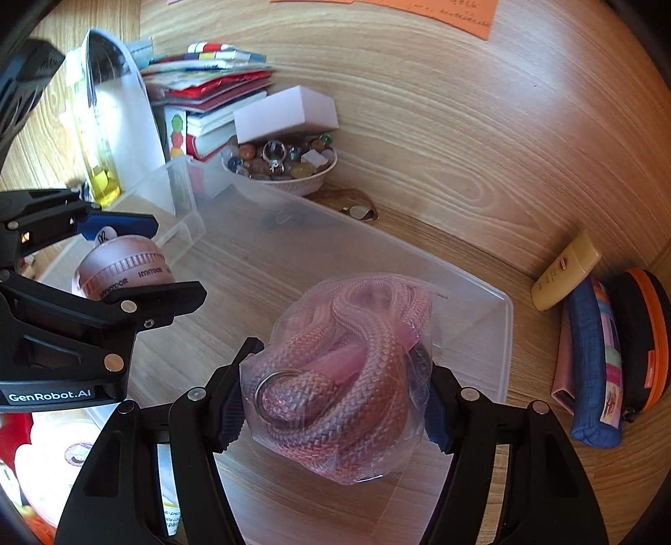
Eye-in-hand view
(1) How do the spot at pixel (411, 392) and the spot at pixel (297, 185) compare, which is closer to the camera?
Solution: That would be the spot at pixel (411, 392).
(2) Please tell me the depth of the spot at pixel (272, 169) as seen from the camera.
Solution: It's roughly 7.7 in from the lens.
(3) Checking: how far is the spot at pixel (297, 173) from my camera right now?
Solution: The spot at pixel (297, 173) sits about 7.9 in away.
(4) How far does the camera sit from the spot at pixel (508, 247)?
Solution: About 9.6 in.
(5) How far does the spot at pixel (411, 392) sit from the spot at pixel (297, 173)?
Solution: 7.1 in or so.
